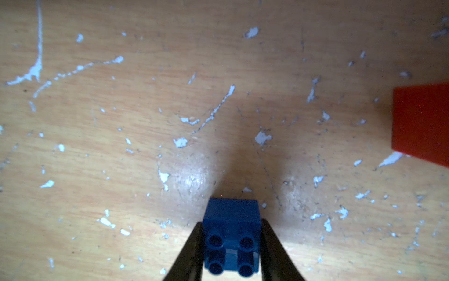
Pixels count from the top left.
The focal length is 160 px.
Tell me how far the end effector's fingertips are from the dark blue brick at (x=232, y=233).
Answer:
About 1.3cm from the dark blue brick at (x=232, y=233).
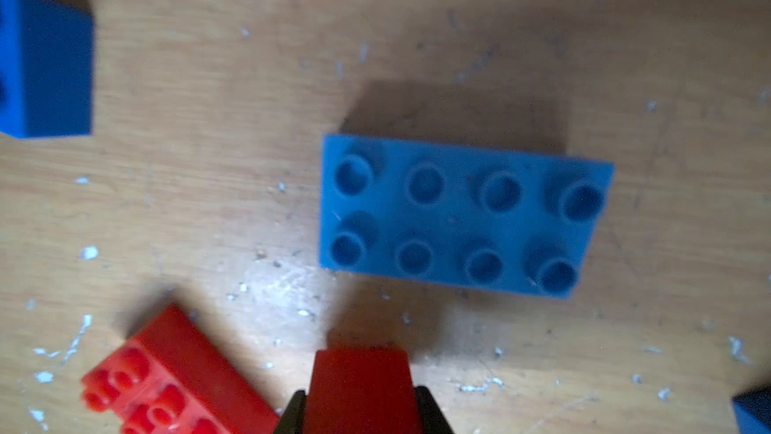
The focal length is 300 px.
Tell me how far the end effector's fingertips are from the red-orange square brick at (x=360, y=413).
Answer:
About 1.6cm from the red-orange square brick at (x=360, y=413).
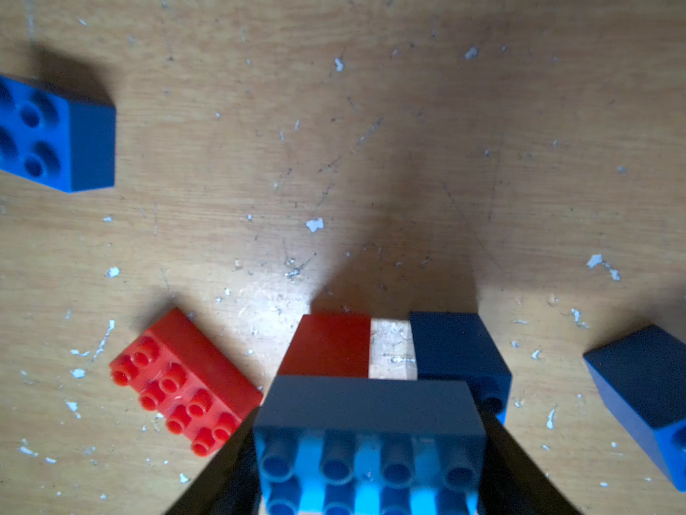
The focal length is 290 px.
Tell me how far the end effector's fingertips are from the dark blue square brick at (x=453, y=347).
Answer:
About 4.1cm from the dark blue square brick at (x=453, y=347).
